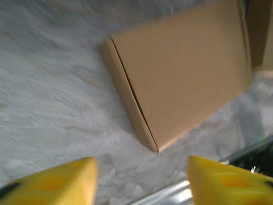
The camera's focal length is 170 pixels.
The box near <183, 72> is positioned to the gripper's right.
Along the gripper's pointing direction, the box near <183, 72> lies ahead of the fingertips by 130 millimeters.
